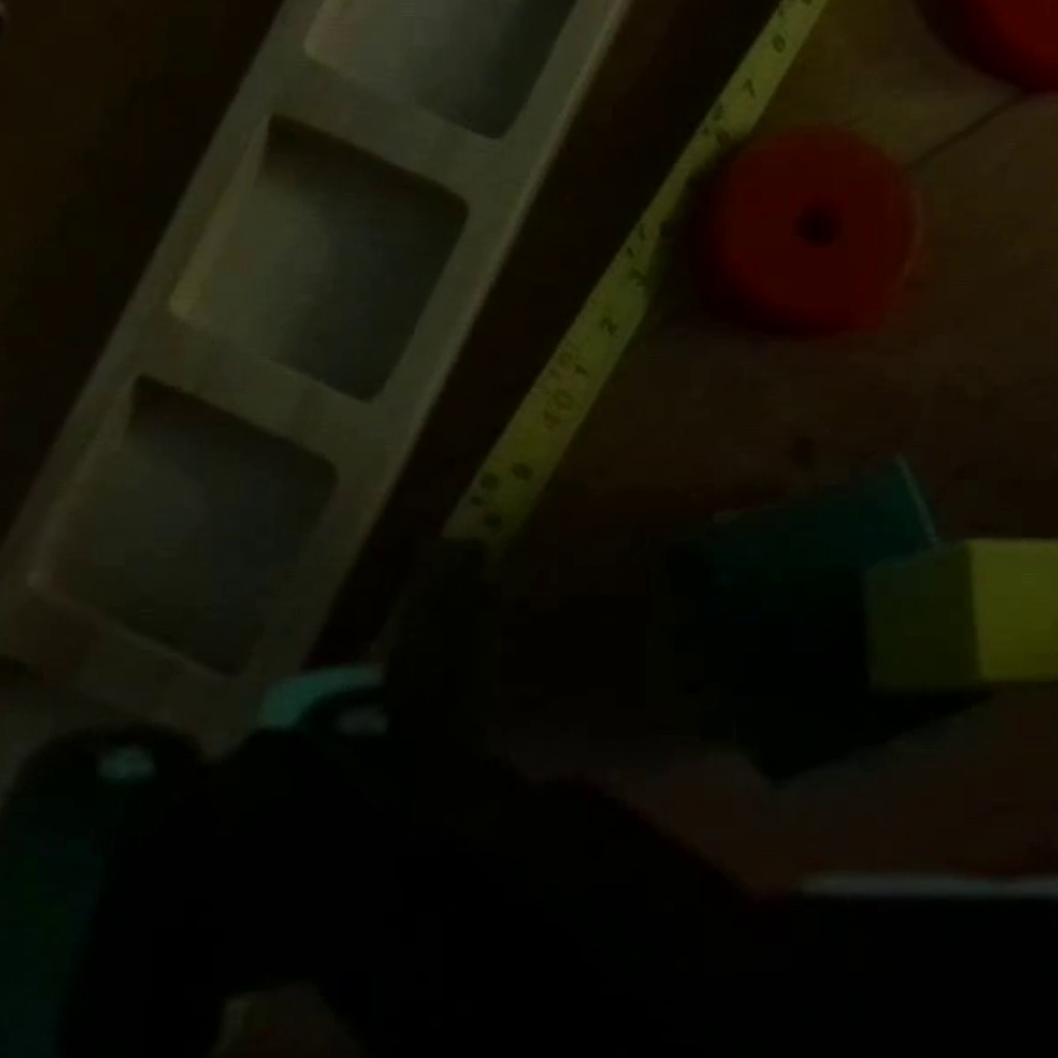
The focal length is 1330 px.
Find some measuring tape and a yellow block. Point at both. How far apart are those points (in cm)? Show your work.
Measuring tape: pixel (536, 440), depth ≈ 23.3 cm
Yellow block: pixel (1001, 608), depth ≈ 14.4 cm
Offset in the image plane ≈ 5.7 cm
Depth offset = 23.3 - 14.4 = 8.9 cm
Straight-line distance = √(offset in the image plane² + depth offset²) = √(5.7² + 8.9²) = 10.6 cm
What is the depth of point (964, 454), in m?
0.237
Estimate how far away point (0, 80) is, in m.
0.244
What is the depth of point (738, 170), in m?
0.234
